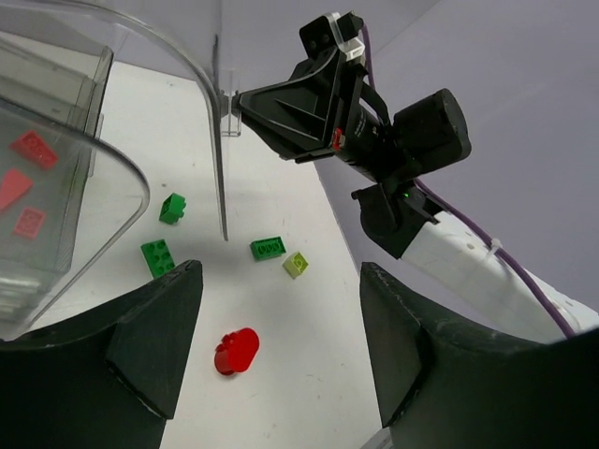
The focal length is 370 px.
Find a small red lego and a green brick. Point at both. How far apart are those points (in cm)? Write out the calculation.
Small red lego: at (238, 348), depth ≈ 48.3 cm
Green brick: at (156, 253), depth ≈ 48.4 cm
Gap across the image ≈ 16.5 cm
Depth gap = 48.4 - 48.3 = 0.1 cm
Straight-line distance = sqrt(gap across the image^2 + depth gap^2) = sqrt(16.5^2 + 0.1^2) = 16.5 cm
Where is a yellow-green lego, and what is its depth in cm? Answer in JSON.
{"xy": [296, 264], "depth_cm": 64.0}
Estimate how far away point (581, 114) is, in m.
0.565
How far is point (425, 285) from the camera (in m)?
0.751
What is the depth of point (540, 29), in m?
0.594
